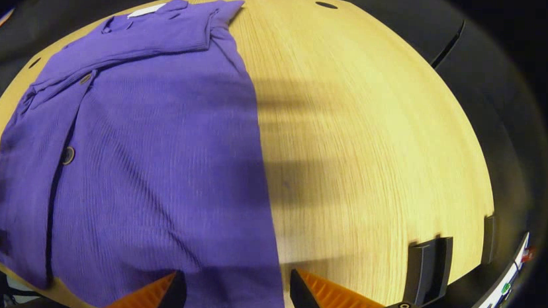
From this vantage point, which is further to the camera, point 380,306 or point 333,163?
point 333,163

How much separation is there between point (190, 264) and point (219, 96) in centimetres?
15.7

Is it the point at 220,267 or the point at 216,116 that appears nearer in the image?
the point at 220,267

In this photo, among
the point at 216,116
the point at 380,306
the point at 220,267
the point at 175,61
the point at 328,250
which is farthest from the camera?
the point at 175,61

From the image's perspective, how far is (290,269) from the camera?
5.16 inches

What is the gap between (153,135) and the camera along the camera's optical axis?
15.3 cm

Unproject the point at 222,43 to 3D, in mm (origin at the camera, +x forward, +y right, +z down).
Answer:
(219, -52, -153)

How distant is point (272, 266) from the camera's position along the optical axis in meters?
0.128

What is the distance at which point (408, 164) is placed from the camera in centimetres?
18.6

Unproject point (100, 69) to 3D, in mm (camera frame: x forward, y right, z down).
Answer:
(184, -206, -141)

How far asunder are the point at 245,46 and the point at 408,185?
0.808 feet

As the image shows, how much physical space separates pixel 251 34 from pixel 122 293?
1.162 ft

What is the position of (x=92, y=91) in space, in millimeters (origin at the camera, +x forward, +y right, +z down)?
(166, -192, -94)

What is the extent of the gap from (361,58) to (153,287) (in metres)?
0.361

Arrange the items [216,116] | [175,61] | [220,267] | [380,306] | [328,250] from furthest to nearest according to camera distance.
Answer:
1. [175,61]
2. [216,116]
3. [328,250]
4. [220,267]
5. [380,306]

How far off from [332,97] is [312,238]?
151 mm

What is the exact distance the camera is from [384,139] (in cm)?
19.3

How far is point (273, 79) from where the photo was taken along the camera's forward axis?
20.7 centimetres

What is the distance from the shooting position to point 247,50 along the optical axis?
228 mm

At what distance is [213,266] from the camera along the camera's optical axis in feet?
0.391

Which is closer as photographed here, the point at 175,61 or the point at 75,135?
the point at 75,135

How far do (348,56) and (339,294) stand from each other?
0.973 ft

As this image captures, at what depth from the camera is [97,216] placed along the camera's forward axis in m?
0.114
